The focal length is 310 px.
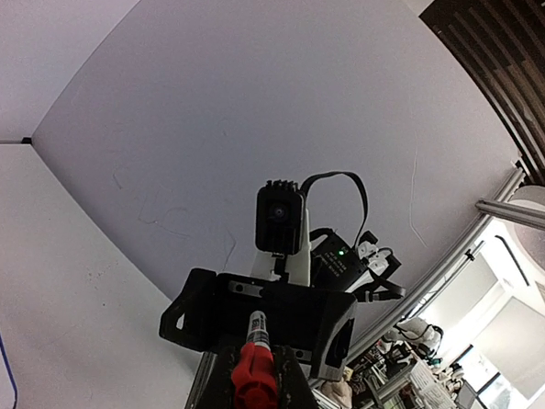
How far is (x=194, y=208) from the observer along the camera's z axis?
72.7 centimetres

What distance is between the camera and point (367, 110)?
2.276 feet

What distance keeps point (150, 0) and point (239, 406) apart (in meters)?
0.880

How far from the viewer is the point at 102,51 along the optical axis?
2.193 ft

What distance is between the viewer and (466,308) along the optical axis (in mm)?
3758

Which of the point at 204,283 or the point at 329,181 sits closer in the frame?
the point at 204,283

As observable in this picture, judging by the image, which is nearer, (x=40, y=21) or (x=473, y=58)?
(x=40, y=21)

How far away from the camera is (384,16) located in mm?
656

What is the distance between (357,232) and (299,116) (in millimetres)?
305

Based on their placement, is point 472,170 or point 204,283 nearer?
point 204,283

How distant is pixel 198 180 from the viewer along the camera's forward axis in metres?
0.719

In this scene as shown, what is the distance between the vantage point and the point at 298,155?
71.1 centimetres

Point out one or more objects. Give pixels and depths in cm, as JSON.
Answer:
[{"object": "red cap", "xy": [254, 383], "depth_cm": 7.0}]

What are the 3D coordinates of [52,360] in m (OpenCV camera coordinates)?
(-0.314, 0.229, 0.335)

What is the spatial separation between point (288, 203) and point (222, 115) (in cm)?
52.0

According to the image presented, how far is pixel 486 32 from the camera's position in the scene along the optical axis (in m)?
1.539

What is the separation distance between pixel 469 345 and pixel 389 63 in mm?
4921

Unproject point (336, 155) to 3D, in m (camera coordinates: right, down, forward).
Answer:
(0.148, -0.112, 0.710)
